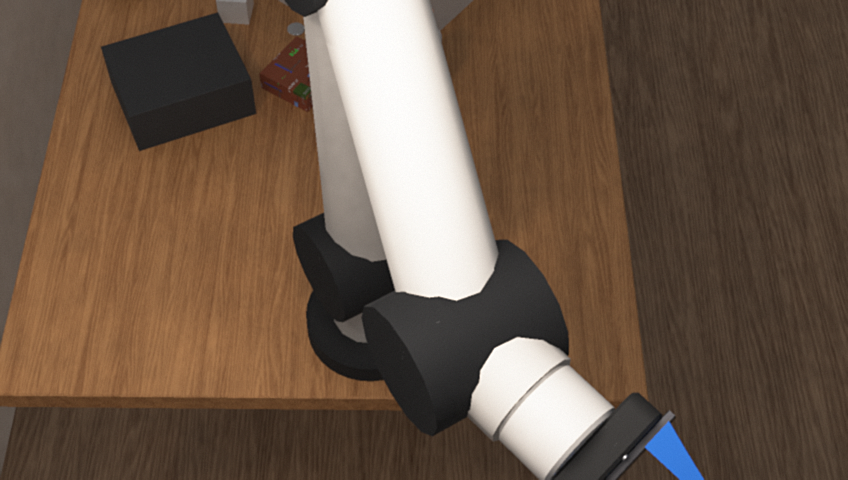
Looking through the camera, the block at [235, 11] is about 1.55 metres away.
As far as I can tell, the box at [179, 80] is 1.42 metres from the camera.
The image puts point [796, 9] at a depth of 2.70 metres.
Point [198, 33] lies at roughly 1.46 metres from the camera.
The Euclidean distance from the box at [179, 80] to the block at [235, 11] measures 0.18 metres.
